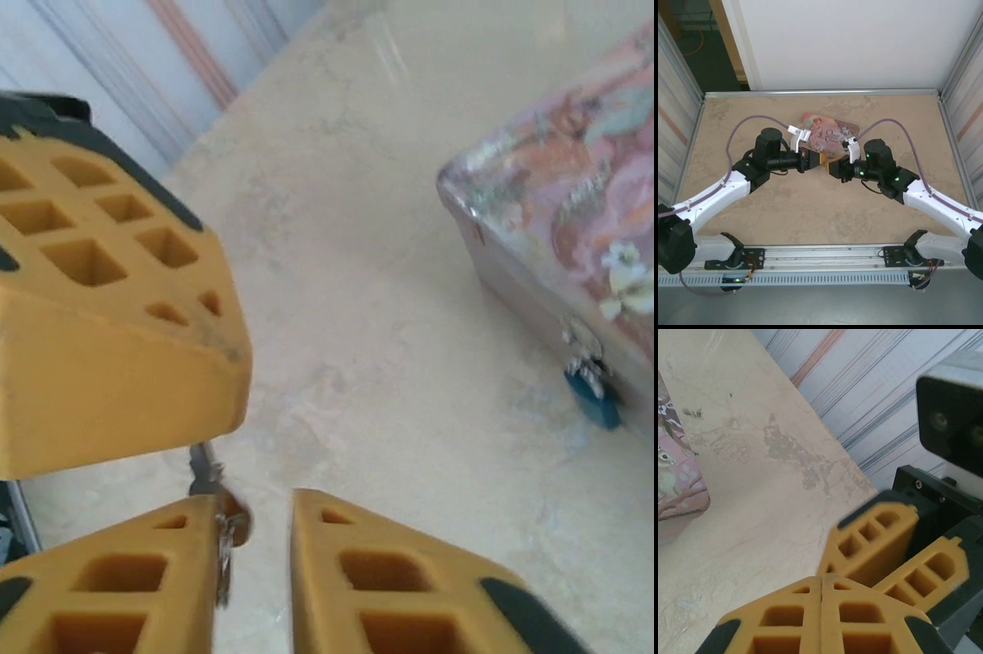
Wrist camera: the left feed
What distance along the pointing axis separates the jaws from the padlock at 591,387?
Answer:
12.9 cm
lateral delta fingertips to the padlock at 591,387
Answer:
14.7 cm to the right
